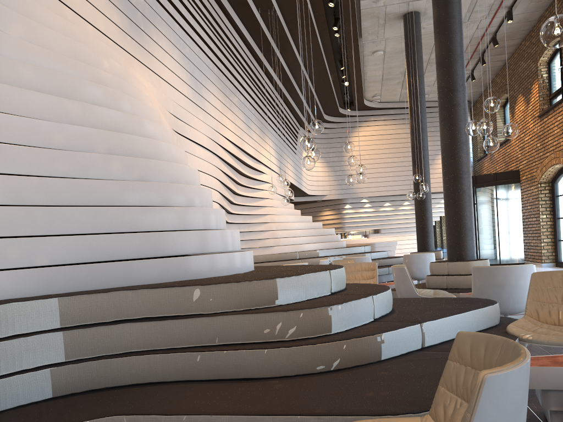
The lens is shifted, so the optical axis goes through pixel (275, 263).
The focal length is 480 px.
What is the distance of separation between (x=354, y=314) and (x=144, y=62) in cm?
362

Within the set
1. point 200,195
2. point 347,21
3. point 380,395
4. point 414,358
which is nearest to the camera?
point 380,395

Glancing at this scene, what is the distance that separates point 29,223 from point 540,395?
3.04 m

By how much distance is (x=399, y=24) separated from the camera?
1126 centimetres

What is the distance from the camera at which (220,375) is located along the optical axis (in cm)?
269

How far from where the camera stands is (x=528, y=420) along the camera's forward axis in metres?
2.79

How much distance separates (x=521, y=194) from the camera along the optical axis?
46.3 ft

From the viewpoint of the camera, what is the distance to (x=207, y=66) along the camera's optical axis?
7060 mm

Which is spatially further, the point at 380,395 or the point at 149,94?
the point at 149,94

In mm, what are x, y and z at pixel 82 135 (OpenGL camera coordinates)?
(-1268, 839, -3175)

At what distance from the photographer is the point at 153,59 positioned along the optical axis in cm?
523

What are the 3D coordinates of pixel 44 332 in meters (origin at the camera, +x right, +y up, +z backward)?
(-1.23, -0.37, -2.58)

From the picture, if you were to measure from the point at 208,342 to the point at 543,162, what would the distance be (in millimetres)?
12182

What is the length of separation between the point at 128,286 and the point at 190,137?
3556 millimetres

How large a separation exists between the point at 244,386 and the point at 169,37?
4.69 m

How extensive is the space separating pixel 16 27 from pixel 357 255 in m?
9.88

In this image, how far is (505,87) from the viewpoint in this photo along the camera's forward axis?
14996mm

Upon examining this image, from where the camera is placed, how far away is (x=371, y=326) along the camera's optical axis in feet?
10.1

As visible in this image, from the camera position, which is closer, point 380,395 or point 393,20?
point 380,395

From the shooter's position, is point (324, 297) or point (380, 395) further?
point (324, 297)

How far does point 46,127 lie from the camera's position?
2.99 meters

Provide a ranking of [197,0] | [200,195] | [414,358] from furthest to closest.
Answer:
[197,0] → [200,195] → [414,358]

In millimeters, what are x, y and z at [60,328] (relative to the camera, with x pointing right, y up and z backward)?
(-1196, -360, -2689)
